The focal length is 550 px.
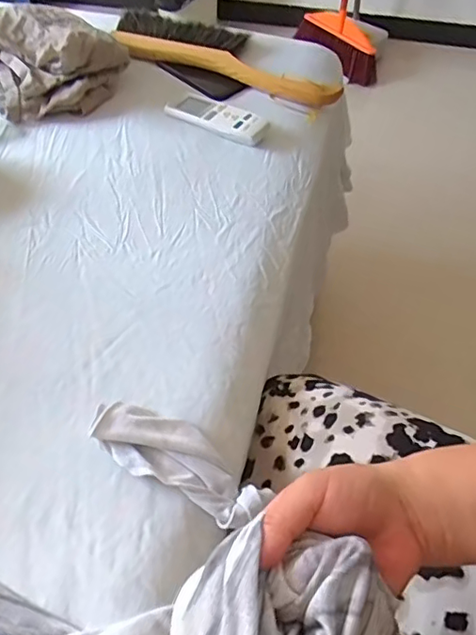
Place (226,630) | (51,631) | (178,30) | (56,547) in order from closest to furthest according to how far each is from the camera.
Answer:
(226,630)
(51,631)
(56,547)
(178,30)

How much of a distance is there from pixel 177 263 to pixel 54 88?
370mm

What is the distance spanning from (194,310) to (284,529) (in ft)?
0.99

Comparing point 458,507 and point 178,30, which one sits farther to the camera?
point 178,30

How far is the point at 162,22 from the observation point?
2.926 feet

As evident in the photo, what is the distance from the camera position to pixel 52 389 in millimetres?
518

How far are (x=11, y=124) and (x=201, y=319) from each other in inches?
17.54

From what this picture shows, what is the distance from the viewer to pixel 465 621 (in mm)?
395

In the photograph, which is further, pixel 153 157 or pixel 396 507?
pixel 153 157

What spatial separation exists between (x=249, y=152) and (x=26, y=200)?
29.4 cm

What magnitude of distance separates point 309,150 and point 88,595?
601 mm

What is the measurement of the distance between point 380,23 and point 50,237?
6.906 feet

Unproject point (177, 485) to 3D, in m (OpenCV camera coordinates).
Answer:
(-0.049, 0.136, 0.456)

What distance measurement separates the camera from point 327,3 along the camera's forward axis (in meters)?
2.33

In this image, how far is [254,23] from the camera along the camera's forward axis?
2434 millimetres

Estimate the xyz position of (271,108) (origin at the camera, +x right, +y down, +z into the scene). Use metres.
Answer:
(0.050, -0.316, 0.809)

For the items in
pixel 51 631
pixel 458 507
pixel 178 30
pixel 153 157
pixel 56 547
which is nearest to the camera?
pixel 458 507

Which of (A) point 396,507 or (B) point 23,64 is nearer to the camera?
(A) point 396,507

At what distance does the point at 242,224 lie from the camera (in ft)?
2.10

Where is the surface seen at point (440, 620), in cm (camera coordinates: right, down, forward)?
(14.2, 21.2, 39.9)

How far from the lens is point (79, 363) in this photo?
0.53 metres

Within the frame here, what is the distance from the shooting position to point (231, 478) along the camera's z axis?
47.5 centimetres

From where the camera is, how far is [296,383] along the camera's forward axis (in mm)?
581
